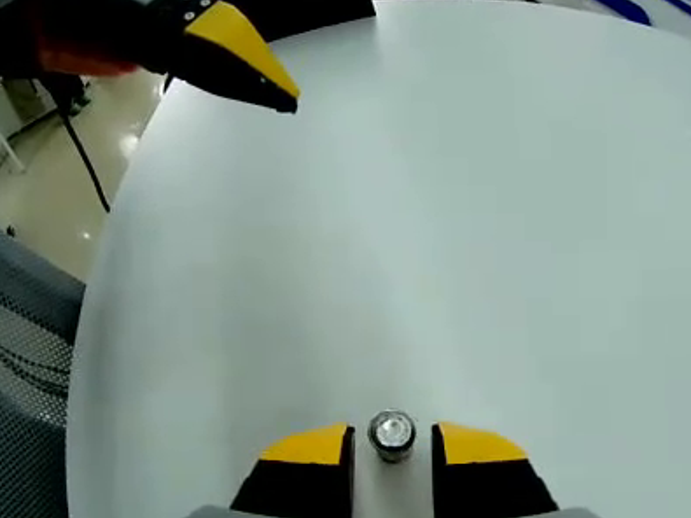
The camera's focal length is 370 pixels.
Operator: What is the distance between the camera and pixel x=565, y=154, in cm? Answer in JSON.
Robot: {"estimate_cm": 25.5}
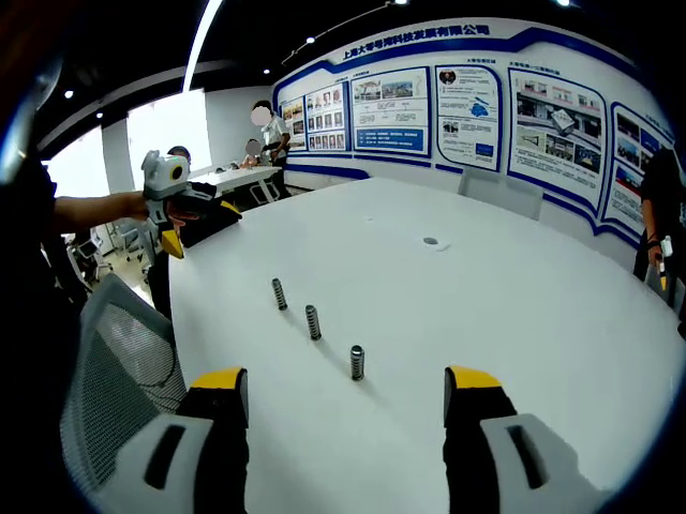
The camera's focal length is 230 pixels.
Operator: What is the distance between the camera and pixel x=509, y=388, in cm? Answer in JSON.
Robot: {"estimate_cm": 20.5}
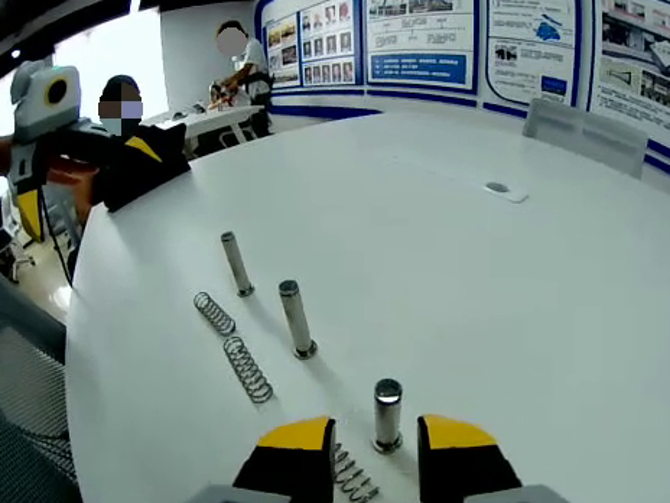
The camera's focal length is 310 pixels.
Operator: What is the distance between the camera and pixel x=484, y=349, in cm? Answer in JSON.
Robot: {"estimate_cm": 18.4}
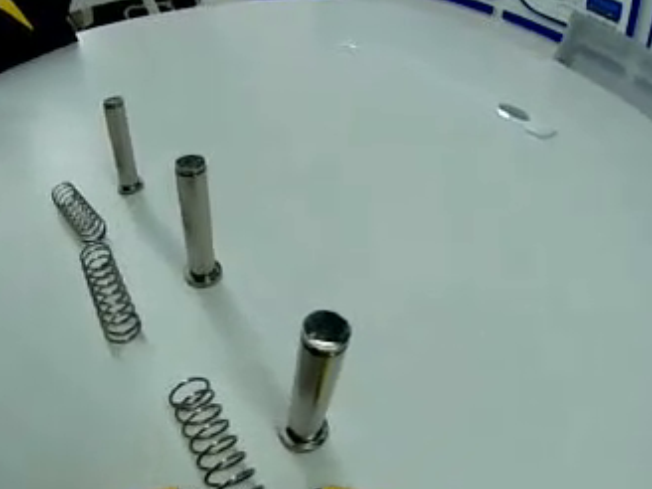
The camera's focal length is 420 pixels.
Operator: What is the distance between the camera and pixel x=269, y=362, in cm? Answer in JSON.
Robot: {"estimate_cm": 15.2}
